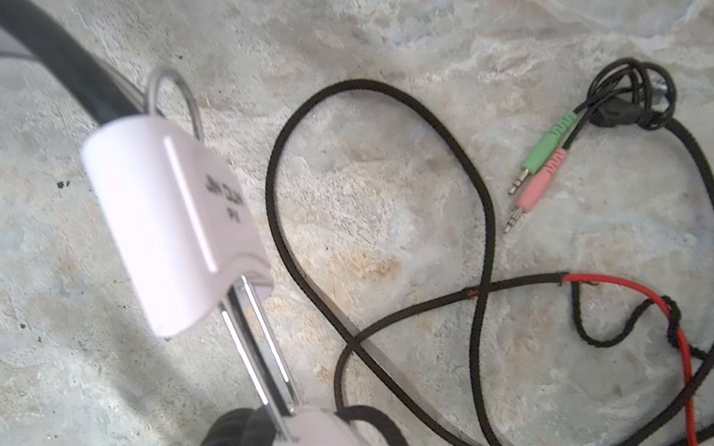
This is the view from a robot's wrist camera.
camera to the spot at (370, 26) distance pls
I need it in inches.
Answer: About 9.4 inches.
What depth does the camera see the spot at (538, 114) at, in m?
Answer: I'd say 0.233 meters.
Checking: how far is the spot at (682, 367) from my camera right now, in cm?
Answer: 20.9 centimeters from the camera.
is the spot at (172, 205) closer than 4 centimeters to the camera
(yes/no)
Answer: no
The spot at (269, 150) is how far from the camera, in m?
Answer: The spot at (269, 150) sits about 0.225 meters away.
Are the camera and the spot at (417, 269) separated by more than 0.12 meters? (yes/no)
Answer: yes
